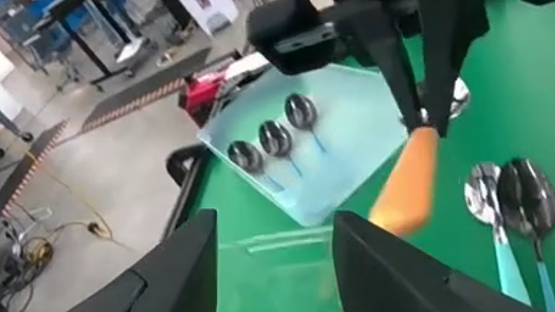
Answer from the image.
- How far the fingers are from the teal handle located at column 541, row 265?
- approx. 0.317 m
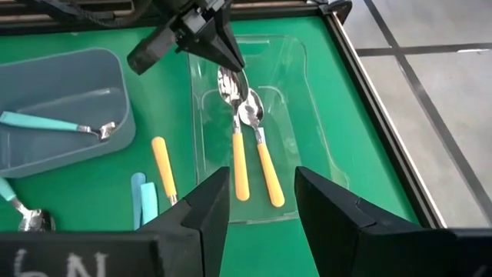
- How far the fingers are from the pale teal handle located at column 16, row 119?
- approx. 0.432 m
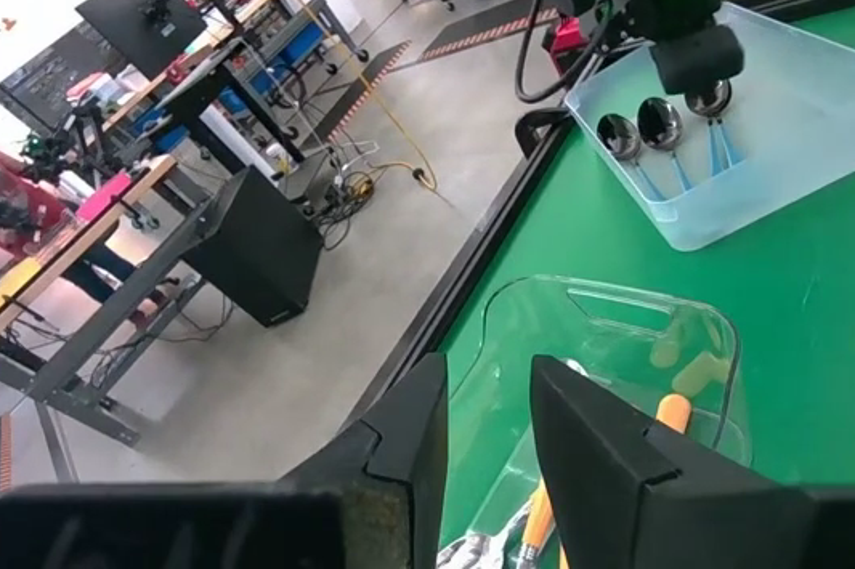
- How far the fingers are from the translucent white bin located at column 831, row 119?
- approx. 0.399 m
